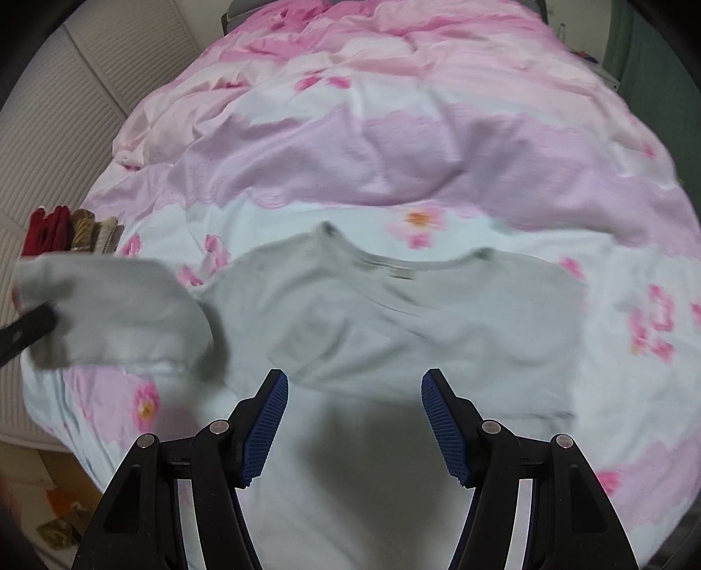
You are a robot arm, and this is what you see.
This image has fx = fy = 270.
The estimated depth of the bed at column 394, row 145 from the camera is 238 mm.
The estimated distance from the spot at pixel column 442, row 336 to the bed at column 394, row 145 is 190 mm.
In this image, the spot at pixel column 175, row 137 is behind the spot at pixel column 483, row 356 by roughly 130 mm.
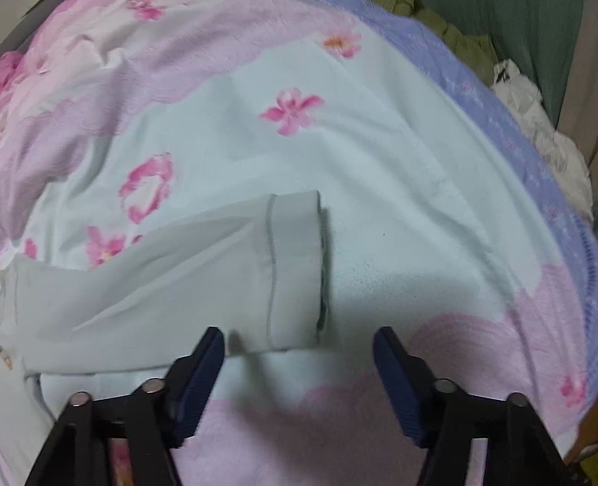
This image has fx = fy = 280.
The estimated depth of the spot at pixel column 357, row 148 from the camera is 163 mm.
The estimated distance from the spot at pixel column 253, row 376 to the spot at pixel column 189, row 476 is 103 mm.
